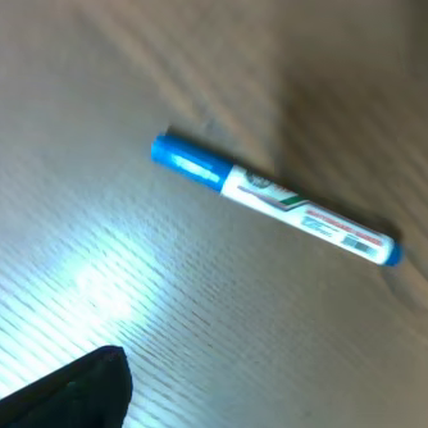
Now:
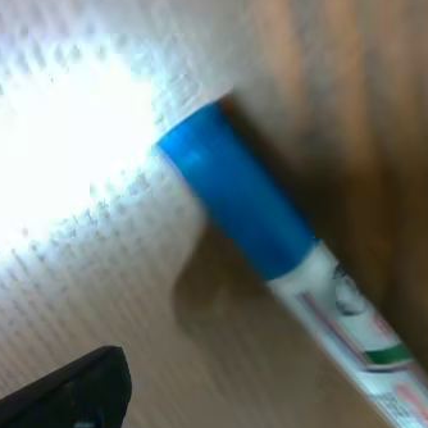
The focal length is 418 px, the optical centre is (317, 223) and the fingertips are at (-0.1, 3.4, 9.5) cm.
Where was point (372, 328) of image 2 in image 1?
[278, 190]
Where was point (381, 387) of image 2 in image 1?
[300, 216]
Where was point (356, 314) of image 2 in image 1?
[266, 186]
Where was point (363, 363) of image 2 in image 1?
[281, 207]
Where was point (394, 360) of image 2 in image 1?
[298, 201]
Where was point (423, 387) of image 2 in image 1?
[322, 210]
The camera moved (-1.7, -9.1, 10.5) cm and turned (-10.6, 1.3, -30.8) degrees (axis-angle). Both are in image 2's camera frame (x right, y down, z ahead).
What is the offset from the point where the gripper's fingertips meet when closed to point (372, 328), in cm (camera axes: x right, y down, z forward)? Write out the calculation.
Same point in image 1: (278, 190)
Lens distortion: small
Corrected for the turn = (278, 190) rotated by (10.6, -1.3, 30.8) degrees = (311, 95)
Disparity in y = 95 - 328 = -233 px
Pixels from centre = 95 - 223 = -128 px
Depth = (focal length × move down - pixels from centre × move ahead) / disparity = (418 × (-9.1) - (-128) × 10.5) / (-233) = (-3803.8 - (-1344)) / (-233) = -2459.8 / (-233) = 10.6 cm
Right of the camera = (x - centre x) × depth / focal length = (372 - 317) × 10.6 / 418 = 1.4 cm
Down from the camera = (y - centre y) × depth / focal length = (328 - 223) × 10.6 / 418 = 2.7 cm
From the fingertips = (right, down, depth) - fingertips = (1.4, 2.7, 10.6) - (-0.1, 3.4, 9.5) = (1.5, -0.7, 1.1) cm
Would closing now pinch that exact spot? maybe
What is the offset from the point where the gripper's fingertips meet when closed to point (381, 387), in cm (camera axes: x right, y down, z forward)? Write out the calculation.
Same point in image 1: (300, 216)
Lens distortion: small
Corrected for the turn = (300, 216) rotated by (10.6, -1.3, 30.8) degrees = (317, 131)
Disparity in y = 131 - 387 = -256 px
Pixels from centre = 131 - 223 = -92 px
Depth = (focal length × move down - pixels from centre × move ahead) / disparity = (418 × (-9.1) - (-92) × 10.5) / (-256) = (-3803.8 - (-966)) / (-256) = -2837.8 / (-256) = 11.1 cm
Right of the camera = (x - centre x) × depth / focal length = (381 - 317) × 11.1 / 418 = 1.7 cm
Down from the camera = (y - centre y) × depth / focal length = (387 - 223) × 11.1 / 418 = 4.4 cm
From the fingertips = (right, down, depth) - fingertips = (1.7, 4.4, 11.1) - (-0.1, 3.4, 9.5) = (1.8, 1.0, 1.6) cm
Would closing now pinch that exact spot? maybe
